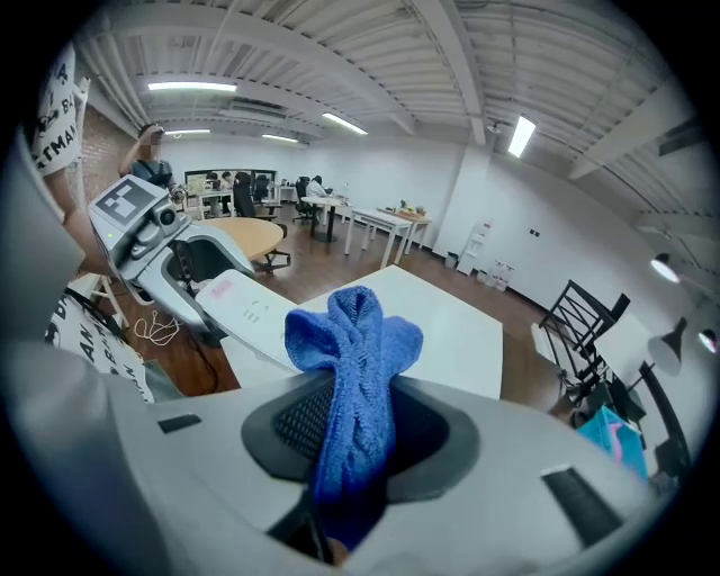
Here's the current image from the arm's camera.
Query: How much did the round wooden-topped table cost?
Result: I can't tell the table's price from a photo.
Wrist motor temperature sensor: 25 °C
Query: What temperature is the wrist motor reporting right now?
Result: The wrist motor is reporting 25 °C.
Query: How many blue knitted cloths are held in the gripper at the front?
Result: There is one blue cloth in the gripper.
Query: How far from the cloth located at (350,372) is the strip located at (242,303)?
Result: Approximately 0.12 m
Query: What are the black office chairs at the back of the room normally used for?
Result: Sitting on at a desk.
